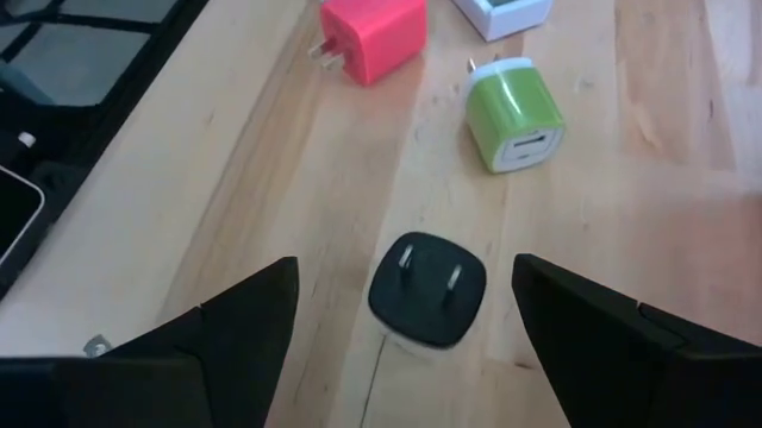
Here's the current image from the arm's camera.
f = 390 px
Input: Sharing only one half of the picture, left or right, which half would mostly show the green charger at <513, 113>?
Output: right
Input: If you push the green charger at <513, 113> toward the centre of the photo, on which side of it are you, right or left?
Output: right
Input: If you convert top-origin pixel y to y-up coordinates using y' = height - y, which has the smaller y', the green charger at <513, 113> or the small charger at <430, 289>?
Output: the small charger
